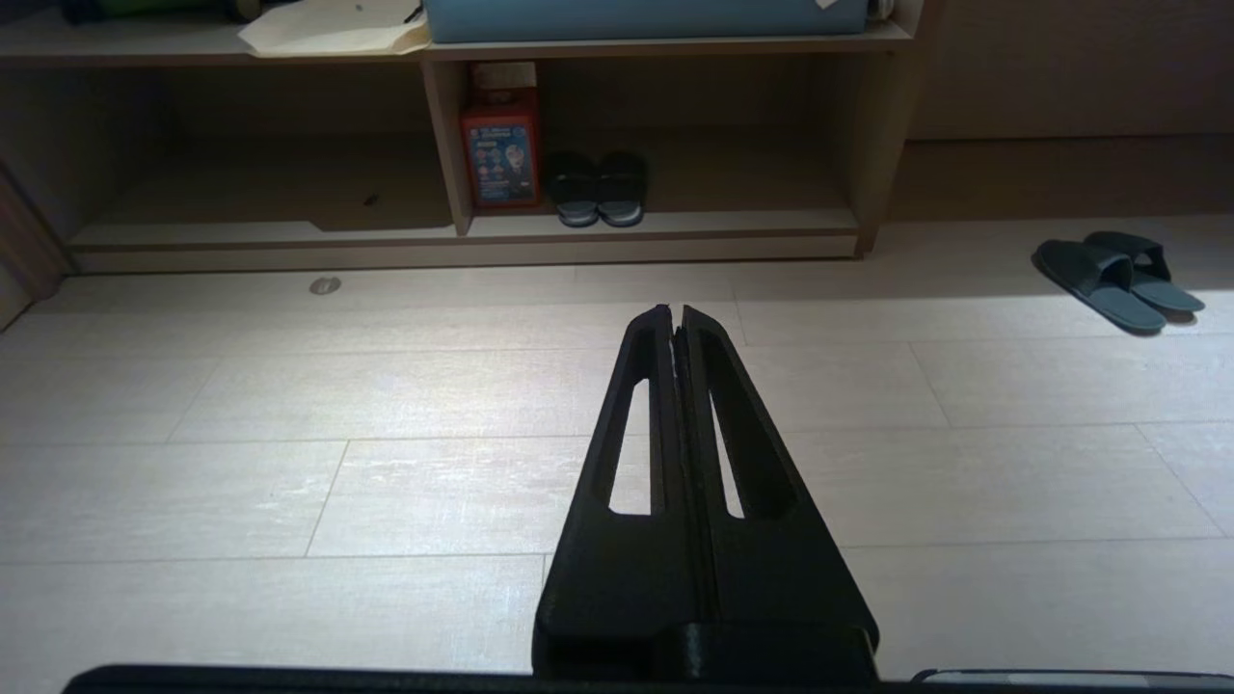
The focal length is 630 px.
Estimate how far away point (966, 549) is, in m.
0.815
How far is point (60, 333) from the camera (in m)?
1.151
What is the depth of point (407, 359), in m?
1.092
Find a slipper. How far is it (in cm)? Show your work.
Location: (1086, 268)
Endpoints: (1088, 305), (1123, 254)
Span in the image = √((1123 − 1088)² + (305 − 254)²) = 62 px
True span ≈ 10.9 cm
Depth = focal length × true span / span in the image = 630 × 10.9 / 62 = 110.8 cm
